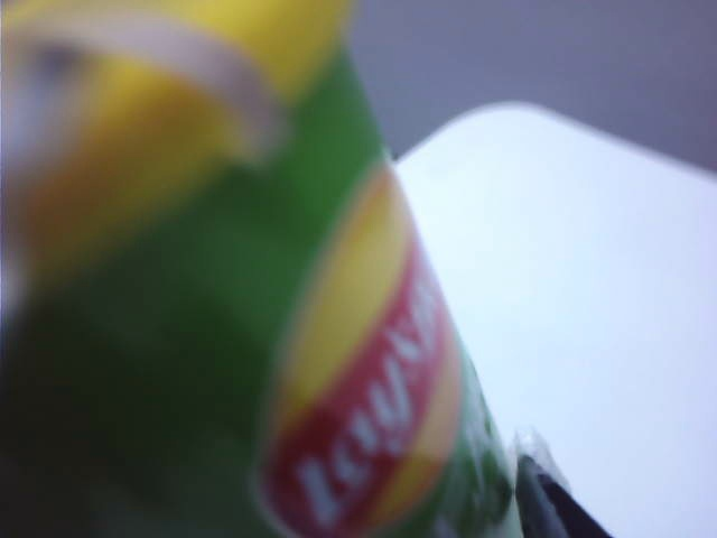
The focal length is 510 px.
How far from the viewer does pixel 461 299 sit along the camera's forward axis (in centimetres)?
28.3

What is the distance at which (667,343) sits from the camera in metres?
0.222

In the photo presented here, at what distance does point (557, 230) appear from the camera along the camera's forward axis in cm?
29.4

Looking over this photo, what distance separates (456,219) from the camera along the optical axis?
1.096 ft

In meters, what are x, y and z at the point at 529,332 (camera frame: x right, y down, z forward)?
(0.081, 0.032, 0.253)

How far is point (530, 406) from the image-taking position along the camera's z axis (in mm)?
225

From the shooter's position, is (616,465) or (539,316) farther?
(539,316)

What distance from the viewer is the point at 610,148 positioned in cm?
32.8

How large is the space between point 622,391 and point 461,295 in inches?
3.79

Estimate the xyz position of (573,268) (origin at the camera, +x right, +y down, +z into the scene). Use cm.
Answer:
(11.0, 0.1, 27.1)

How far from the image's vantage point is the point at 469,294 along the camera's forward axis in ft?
0.932

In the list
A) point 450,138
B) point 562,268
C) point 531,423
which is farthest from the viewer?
point 450,138

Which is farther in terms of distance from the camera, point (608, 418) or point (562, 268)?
point (562, 268)

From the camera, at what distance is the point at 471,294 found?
28.4 centimetres

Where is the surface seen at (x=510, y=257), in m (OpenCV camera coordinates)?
(0.083, -0.006, 0.293)

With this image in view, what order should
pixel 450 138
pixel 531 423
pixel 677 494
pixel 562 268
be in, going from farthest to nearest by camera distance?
pixel 450 138 → pixel 562 268 → pixel 531 423 → pixel 677 494

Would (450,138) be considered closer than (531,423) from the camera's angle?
No

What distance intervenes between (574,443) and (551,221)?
0.138 meters

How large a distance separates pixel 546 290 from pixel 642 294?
0.144 ft

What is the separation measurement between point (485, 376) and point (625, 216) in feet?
0.403

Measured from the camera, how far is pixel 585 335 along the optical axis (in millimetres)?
240

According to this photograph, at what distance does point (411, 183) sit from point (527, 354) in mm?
177

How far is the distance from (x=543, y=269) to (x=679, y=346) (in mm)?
76
